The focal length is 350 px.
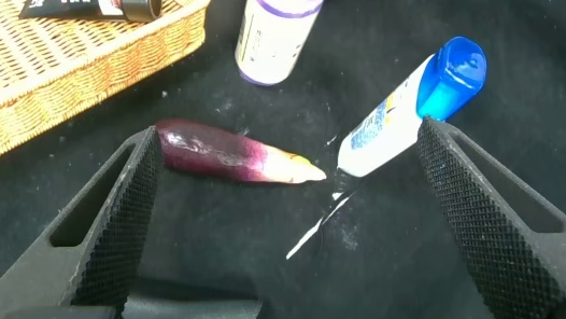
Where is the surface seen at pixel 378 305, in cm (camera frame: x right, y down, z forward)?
(8.6, 13.3, 32.8)

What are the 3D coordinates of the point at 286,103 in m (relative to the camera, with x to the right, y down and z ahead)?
(0.004, -0.061, 0.381)

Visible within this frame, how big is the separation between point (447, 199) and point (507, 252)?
0.027 metres

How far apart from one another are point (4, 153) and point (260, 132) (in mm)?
231

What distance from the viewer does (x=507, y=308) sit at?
8.4 cm

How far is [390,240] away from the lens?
356 mm

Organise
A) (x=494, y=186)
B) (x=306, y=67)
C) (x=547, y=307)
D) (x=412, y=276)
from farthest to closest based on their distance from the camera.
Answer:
(x=306, y=67)
(x=412, y=276)
(x=494, y=186)
(x=547, y=307)

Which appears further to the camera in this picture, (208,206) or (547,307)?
(208,206)

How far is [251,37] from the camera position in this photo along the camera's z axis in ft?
1.057

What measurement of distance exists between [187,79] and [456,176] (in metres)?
0.310

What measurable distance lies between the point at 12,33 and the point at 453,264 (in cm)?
49.6

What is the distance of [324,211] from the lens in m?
0.347

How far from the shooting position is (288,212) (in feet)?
1.100

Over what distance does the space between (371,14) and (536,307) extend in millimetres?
461

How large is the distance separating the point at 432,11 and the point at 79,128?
48.8cm

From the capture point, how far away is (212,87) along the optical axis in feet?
1.190

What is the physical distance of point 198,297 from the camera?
10.35 inches

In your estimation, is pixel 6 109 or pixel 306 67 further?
pixel 306 67

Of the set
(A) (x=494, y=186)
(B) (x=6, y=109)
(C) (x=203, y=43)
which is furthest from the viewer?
(C) (x=203, y=43)

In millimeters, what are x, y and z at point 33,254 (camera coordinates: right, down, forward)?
(-51, 20, 68)

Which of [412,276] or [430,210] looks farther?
[430,210]

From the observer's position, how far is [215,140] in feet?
0.995

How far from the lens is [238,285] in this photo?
299mm
